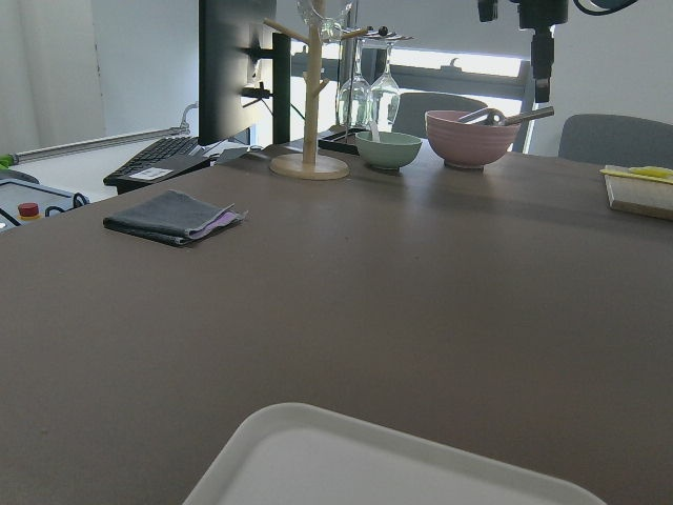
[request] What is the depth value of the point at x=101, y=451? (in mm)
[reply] 322mm
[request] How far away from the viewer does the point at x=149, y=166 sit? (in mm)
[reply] 1003mm
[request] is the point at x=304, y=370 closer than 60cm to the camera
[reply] yep
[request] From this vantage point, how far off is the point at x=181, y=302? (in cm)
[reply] 49cm
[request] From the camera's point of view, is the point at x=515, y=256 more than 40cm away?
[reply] yep
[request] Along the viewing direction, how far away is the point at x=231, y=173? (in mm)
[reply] 879mm
